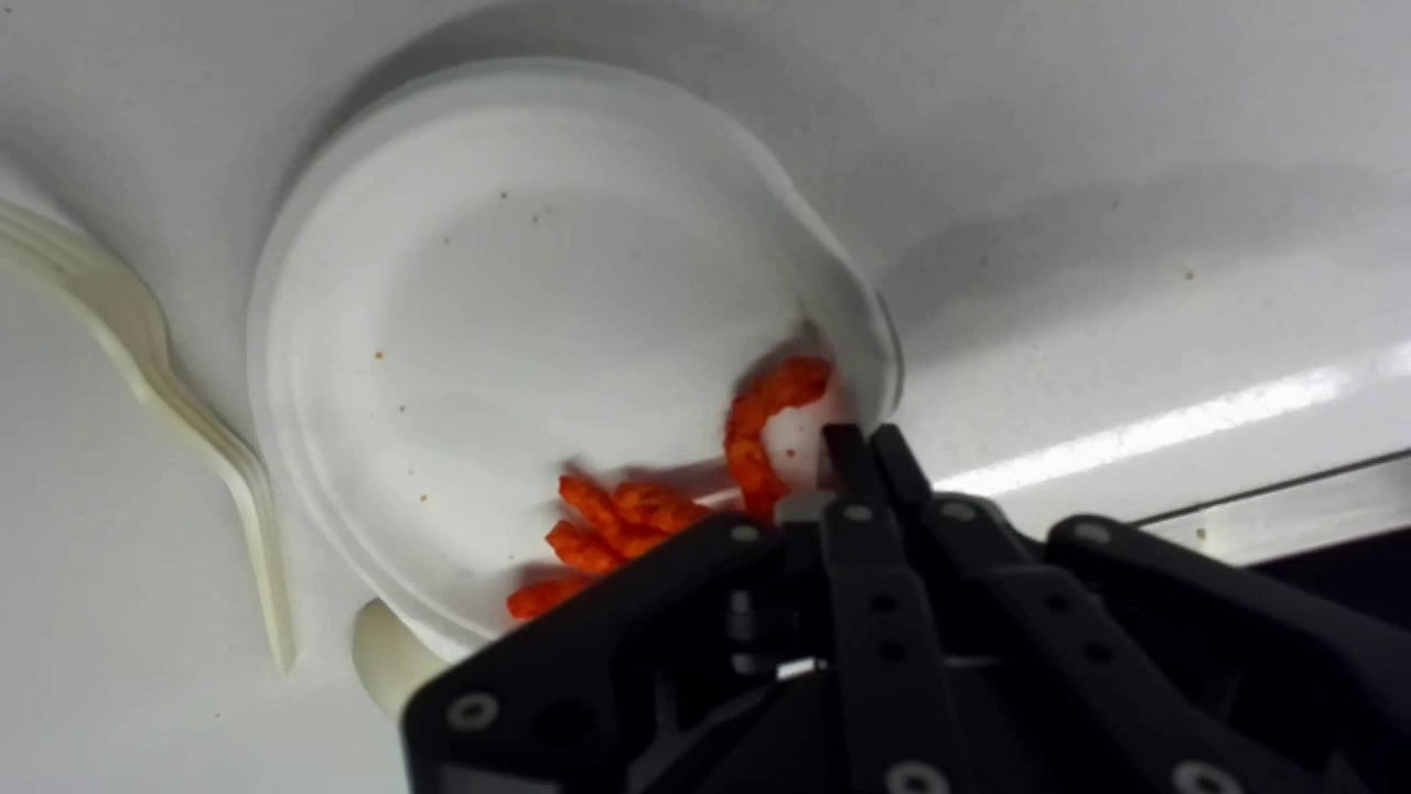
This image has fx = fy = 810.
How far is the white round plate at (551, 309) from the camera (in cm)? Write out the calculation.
True span ≈ 9.0 cm
Edges: (414, 90), (627, 466)
Span in pixels = √((627 − 414)² + (466 − 90)²) = 432 px
Depth = focal length × true span / span in pixels = 810 × 9.0 / 432 = 16.9 cm
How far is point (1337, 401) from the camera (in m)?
0.168
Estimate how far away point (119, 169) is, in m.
0.184
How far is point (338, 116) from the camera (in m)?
0.173
